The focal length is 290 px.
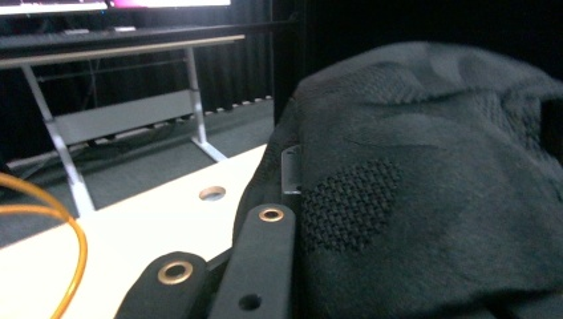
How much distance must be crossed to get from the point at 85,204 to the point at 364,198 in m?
1.663

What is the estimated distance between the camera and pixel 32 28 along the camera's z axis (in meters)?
1.258

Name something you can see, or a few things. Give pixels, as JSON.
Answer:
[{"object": "open mesh", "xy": [352, 205]}]

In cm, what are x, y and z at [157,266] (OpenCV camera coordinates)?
(-2.7, 2.3, 6.3)

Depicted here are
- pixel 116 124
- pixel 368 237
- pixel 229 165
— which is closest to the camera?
pixel 368 237

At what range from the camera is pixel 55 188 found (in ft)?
5.135

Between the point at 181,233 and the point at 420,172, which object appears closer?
the point at 420,172

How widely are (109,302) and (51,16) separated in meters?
1.536

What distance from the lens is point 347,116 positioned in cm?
8.4

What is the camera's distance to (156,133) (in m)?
2.110

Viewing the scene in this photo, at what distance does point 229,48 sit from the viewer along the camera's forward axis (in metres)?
2.283

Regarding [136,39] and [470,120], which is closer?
[470,120]

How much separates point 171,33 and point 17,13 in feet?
2.423

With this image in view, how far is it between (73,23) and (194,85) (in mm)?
645

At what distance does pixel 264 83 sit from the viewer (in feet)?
8.768

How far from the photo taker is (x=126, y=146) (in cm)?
194.0

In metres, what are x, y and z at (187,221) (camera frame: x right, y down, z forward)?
(-0.151, 0.098, 0.462)

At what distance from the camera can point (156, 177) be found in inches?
65.44
